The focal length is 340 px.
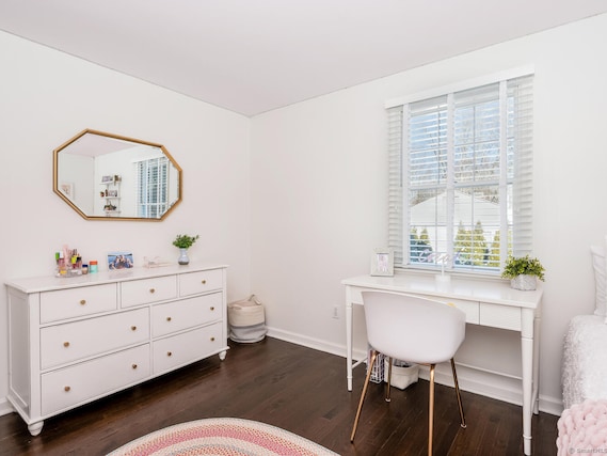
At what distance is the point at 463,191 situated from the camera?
2.54 m

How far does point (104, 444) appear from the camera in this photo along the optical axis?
1.87 m

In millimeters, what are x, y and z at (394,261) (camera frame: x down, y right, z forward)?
(275, 755, 2819)

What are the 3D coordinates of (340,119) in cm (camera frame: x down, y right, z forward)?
(-103, 35, 321)

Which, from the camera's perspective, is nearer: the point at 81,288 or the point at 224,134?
the point at 81,288

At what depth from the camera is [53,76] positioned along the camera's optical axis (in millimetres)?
2459

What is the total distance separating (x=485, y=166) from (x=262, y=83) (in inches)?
78.2

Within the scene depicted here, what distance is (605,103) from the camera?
2.05 metres

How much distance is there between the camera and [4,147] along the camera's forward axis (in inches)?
88.7

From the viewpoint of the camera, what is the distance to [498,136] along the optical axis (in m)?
2.37

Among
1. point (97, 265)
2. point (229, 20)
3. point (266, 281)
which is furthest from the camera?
point (266, 281)

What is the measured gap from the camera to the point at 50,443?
1.89 m

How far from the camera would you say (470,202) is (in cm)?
250

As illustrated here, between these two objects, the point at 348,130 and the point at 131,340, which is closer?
the point at 131,340

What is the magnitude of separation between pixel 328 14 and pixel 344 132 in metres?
1.22

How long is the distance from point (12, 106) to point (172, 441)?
2.38 m

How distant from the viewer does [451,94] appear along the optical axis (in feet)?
8.32

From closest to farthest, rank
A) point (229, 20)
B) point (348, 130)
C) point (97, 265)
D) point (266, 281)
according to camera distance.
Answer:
point (229, 20), point (97, 265), point (348, 130), point (266, 281)

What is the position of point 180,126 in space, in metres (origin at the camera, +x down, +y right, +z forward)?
(-0.98, -1.19, 3.28)

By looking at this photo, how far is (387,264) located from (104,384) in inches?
85.6

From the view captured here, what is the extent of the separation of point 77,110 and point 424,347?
291 centimetres

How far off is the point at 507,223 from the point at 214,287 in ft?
7.72
